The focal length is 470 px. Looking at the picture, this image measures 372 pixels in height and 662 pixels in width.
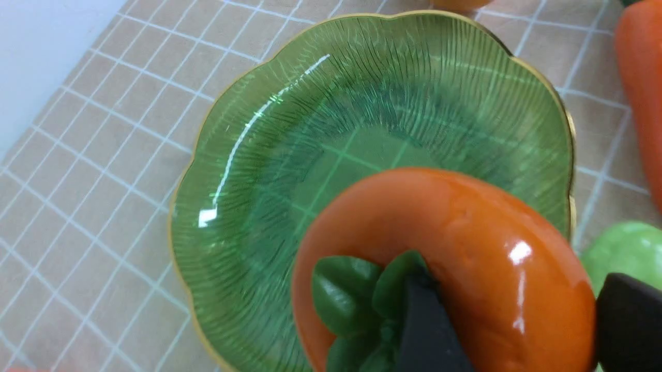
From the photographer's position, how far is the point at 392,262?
11.1cm

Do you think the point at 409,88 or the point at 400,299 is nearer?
the point at 400,299

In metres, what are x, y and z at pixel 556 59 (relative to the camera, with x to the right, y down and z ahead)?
(0.158, -0.094, 0.334)

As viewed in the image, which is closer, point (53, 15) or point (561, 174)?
point (561, 174)

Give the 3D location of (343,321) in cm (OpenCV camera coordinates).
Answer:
(0.2, 3.1, 11.3)

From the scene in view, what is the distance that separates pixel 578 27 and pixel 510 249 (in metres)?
0.309

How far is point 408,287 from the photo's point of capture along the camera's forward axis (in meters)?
0.104

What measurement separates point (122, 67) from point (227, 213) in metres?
0.261

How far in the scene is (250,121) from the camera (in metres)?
0.352

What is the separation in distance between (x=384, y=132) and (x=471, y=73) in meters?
0.079

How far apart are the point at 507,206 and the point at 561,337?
3.0cm

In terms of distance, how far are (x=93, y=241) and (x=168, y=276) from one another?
9.3 cm

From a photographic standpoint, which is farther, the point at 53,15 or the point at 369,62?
the point at 53,15

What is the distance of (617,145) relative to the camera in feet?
0.948

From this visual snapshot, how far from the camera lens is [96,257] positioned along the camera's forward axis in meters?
0.384

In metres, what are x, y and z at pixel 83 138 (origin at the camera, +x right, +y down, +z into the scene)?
(-0.247, -0.052, 0.461)

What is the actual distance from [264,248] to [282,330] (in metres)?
0.062

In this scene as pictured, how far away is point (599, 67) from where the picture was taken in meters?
0.320

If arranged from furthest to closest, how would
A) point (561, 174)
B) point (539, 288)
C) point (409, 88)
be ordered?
point (409, 88)
point (561, 174)
point (539, 288)

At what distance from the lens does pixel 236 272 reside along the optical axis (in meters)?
0.319

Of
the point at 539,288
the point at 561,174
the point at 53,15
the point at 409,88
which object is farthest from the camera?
the point at 53,15

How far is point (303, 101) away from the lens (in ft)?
1.182

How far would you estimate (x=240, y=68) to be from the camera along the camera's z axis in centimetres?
43.6
